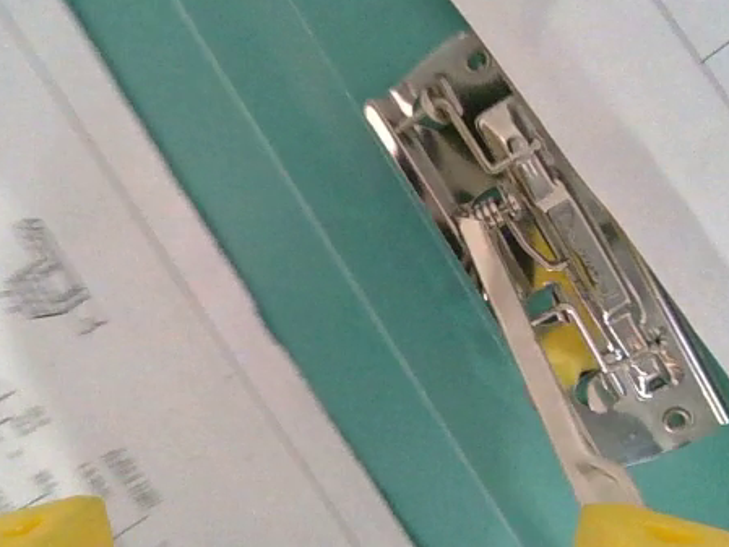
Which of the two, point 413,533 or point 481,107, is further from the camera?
point 413,533

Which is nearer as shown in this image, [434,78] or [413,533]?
[434,78]

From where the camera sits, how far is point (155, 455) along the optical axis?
0.155 metres

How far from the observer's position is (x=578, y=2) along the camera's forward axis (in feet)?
0.419

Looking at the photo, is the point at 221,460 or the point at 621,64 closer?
the point at 621,64

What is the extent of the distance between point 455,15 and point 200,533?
0.135 meters

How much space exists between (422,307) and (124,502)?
91 mm

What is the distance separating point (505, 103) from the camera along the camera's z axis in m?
0.129

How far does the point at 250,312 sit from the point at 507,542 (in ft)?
0.268

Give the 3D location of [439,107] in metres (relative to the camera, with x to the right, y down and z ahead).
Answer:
(0.015, -0.033, 0.130)

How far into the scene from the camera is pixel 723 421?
5.53 inches

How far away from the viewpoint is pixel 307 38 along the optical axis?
5.23 inches

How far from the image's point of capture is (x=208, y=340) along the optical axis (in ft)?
0.484

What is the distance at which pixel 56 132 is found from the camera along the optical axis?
141mm

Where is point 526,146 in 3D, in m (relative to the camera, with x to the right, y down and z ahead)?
(0.033, -0.026, 0.132)

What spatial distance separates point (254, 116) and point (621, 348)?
0.306 feet

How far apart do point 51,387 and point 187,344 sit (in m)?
0.038

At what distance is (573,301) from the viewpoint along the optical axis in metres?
0.138

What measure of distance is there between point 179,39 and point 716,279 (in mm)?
124

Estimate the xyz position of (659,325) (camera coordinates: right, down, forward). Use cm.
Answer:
(6.3, 1.1, 13.8)

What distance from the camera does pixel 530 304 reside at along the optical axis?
0.138 metres
